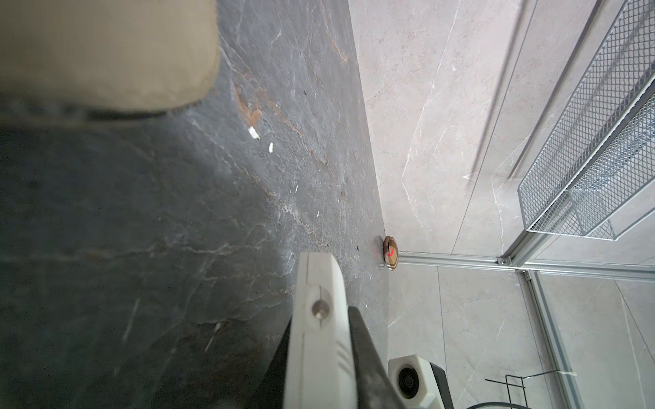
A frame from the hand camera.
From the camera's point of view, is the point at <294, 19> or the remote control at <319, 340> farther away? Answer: Probably the point at <294, 19>.
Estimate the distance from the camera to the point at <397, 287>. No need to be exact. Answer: 89 centimeters, roughly.
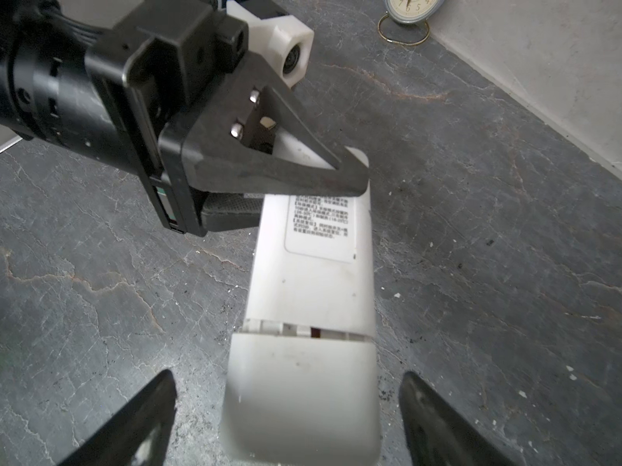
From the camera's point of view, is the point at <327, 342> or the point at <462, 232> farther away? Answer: Probably the point at <462, 232>.
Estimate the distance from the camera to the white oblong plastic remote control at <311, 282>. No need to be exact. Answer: 10 centimeters, roughly.
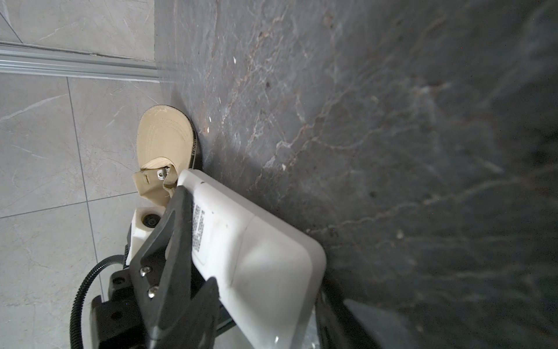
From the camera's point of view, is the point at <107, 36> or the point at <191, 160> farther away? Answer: Probably the point at <107, 36>.
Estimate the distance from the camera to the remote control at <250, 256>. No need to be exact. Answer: 9 centimeters, roughly.
